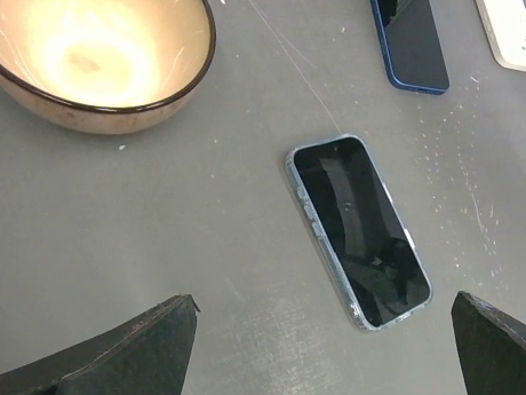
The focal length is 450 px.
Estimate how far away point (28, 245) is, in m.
0.249
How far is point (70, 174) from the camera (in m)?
0.270
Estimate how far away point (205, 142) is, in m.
0.316
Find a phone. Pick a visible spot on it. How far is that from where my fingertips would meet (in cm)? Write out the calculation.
Where the fingertips would meet: pixel (322, 305), depth ≈ 14.9 cm
Phone: pixel (365, 242), depth ≈ 34.2 cm
Ahead = object depth - fingertip depth = 34.2 - 14.9 = 19.3 cm
Right of the fingertips ≈ 3.4 cm
Down from the fingertips ≈ -2.4 cm
Straight-line distance = √(ahead² + right² + down²) = √(19.3² + 3.4² + (-2.4)²) = 19.7 cm
